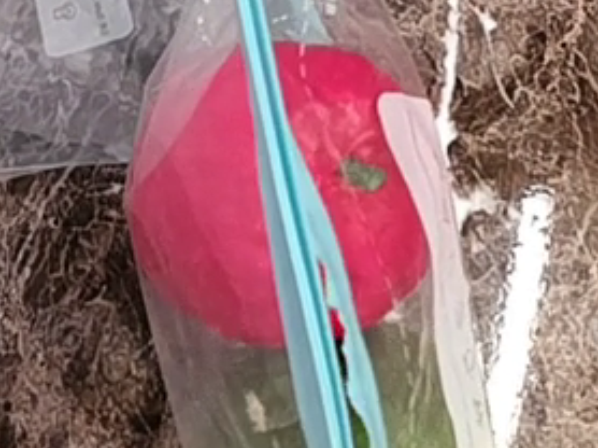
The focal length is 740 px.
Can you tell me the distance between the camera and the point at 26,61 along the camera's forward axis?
0.25 metres

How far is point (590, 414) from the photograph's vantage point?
23.7 cm

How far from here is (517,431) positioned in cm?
23.4

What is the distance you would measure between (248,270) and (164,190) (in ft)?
0.09

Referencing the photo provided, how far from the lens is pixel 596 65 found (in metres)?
0.28

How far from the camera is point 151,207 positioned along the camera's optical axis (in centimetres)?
17.0

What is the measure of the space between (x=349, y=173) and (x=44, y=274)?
0.13 m

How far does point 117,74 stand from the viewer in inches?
10.03

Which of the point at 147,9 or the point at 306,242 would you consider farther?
the point at 147,9

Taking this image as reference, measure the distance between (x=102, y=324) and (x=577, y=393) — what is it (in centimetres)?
16.0

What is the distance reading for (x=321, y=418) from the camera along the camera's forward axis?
0.10m

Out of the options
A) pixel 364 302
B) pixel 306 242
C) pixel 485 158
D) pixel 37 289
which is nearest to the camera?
pixel 306 242

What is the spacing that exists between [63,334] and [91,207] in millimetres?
43

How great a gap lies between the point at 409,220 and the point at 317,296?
5.2cm

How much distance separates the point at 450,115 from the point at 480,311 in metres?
0.07

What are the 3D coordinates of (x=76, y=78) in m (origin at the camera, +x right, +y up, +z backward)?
(-0.080, 0.050, -0.253)

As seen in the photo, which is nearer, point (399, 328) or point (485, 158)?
point (399, 328)

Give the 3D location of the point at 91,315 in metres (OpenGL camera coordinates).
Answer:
(-0.067, -0.030, -0.232)

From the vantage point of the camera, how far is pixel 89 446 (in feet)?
0.72

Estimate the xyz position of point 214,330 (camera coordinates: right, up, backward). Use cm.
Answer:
(-1.9, -2.4, -16.5)

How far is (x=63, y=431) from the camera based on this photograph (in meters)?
0.22

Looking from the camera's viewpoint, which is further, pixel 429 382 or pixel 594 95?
pixel 594 95

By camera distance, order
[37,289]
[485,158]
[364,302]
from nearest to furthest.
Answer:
[364,302]
[37,289]
[485,158]
